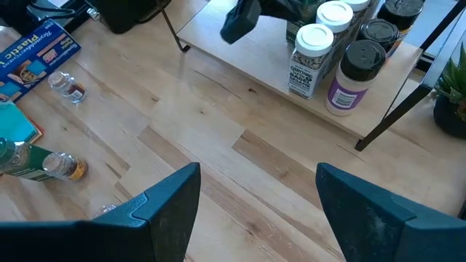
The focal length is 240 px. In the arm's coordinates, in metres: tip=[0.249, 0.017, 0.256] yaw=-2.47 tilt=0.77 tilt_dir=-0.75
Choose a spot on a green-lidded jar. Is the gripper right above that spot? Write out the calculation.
Green-lidded jar: pixel (23, 156)
Going straight down, the gripper lands at: (269, 214)
Gap right in the picture ≈ -0.371 m
Gap up in the picture ≈ 0.079 m
Picture right, in the arm's axes = (cos(yaw), sin(yaw)) = (cos(-2.47), sin(-2.47)) = (-0.783, -0.622)
Picture up, in the arm's axes = (-sin(yaw), cos(yaw)) = (0.622, -0.783)
Move = gap right × picture right + gap up × picture up = -0.371 × (-0.783, -0.622) + 0.079 × (0.622, -0.783) = (0.340, 0.169) m
Target = tip + move = (0.249, 0.017) + (0.340, 0.169) = (0.589, 0.186) m
Length of the move = √(0.340² + 0.169²) = 0.380 m
Lined up (within 0.02 m)? 0.380 ≥ 0.02, so no
